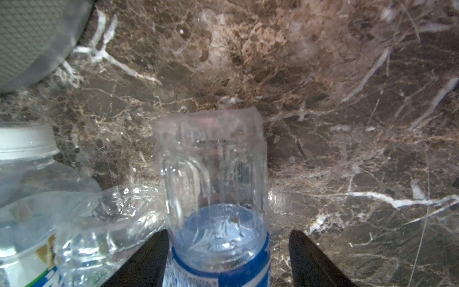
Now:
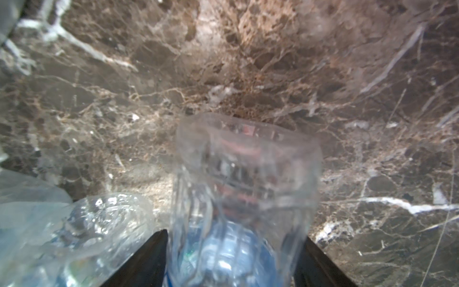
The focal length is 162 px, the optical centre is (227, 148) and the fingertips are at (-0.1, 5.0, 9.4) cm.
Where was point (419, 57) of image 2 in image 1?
[388, 74]
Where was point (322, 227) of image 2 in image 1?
[315, 219]
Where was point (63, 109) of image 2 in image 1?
[100, 114]
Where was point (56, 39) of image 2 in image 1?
[101, 61]
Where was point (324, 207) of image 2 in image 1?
[316, 200]
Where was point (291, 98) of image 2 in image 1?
[284, 106]
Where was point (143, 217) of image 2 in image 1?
[159, 206]
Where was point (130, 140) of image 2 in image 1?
[152, 140]
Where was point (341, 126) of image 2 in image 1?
[327, 129]
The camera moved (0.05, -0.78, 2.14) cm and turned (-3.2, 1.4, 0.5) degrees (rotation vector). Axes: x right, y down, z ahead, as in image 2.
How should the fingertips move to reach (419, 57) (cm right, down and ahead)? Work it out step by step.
Same point in image 1: (388, 74)
Lens distortion: small
With the camera's turn undone = (388, 74) rotated by (3.2, -1.4, -0.5) degrees = (384, 63)
Disparity in x = 384 - 419 = -35 px
Pixels from centre = 384 - 227 = 157 px
Depth = (focal length * move right - pixels from centre * move ahead) / disparity = (162 * 0.05 - 157 * 2.14) / (-35) = (8.1 - 335.98) / (-35) = -327.88 / (-35) = 9.4 cm
Right of the camera: about 11.2 cm
Down from the camera: about -4.9 cm
From the fingertips = (right, down, depth) - fingertips = (11.2, -4.9, 9.4) - (-0.1, 5.0, 9.4) = (11.3, -9.9, 0.0) cm
Would the fingertips close on that exact spot? no
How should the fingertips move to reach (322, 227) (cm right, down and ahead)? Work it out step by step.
Same point in image 1: (315, 219)
Lens distortion: small
With the camera's turn undone = (315, 219) rotated by (3.2, -1.4, -0.5) degrees = (309, 207)
Disparity in y = 207 - 227 = -20 px
Pixels from centre = 207 - 148 = 59 px
Depth = (focal length * move down - pixels from centre * move ahead) / disparity = (162 * (-0.78) - 59 * 2.14) / (-20) = (-126.36 - 126.26) / (-20) = -252.62 / (-20) = 12.6 cm
Right of the camera: about 7.4 cm
Down from the camera: about 5.8 cm
From the fingertips = (right, down, depth) - fingertips = (7.4, 5.8, 12.6) - (-0.1, 5.0, 9.4) = (7.5, 0.8, 3.2) cm
Would the fingertips close on that exact spot? no
